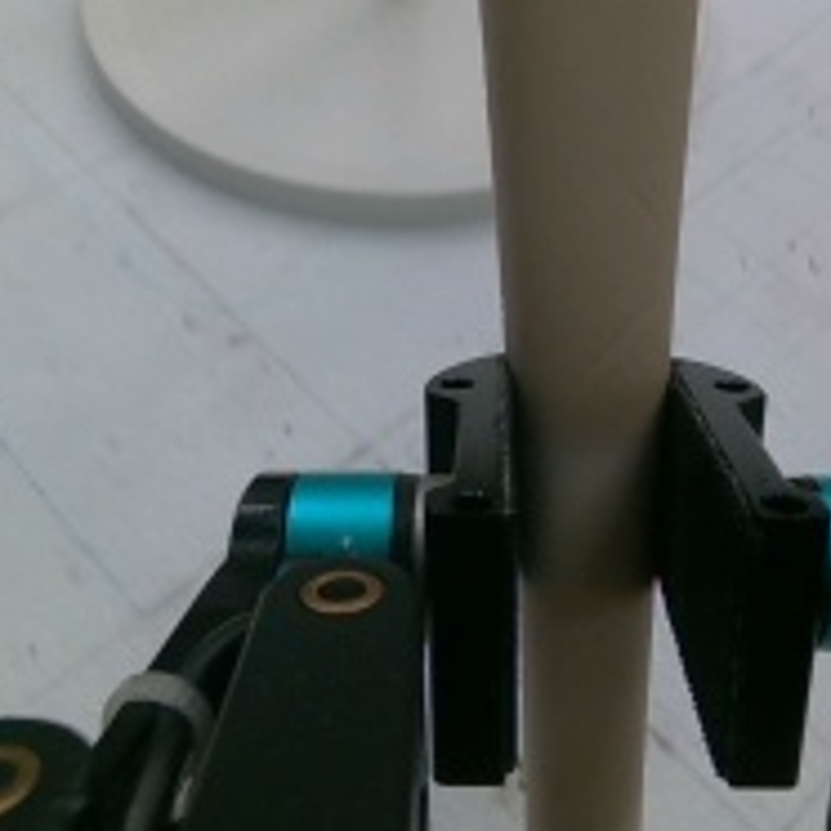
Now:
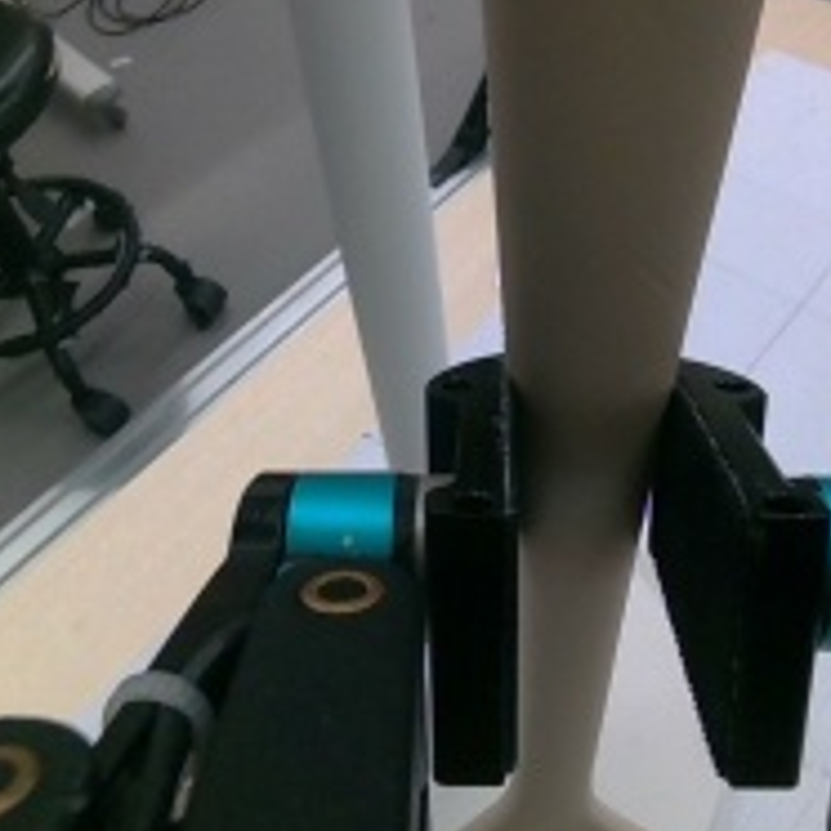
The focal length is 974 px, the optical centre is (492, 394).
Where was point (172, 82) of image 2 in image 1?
out of view
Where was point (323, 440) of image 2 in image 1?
out of view
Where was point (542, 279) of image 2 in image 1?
on the gripper
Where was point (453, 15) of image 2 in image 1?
out of view
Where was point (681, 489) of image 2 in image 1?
on the gripper
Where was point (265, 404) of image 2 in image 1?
out of view
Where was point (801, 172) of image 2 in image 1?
out of view
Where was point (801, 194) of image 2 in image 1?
out of view
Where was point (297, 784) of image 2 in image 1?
on the gripper
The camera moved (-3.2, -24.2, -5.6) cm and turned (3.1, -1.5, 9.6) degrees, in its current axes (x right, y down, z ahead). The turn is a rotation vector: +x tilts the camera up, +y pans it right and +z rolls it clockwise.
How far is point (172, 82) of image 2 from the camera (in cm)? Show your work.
In image 1: out of view, so can't triangulate
Depth by eye ≈ 175.3 cm
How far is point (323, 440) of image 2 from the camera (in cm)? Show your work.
In image 1: out of view, so can't triangulate
Depth by eye ≈ 49.0 cm
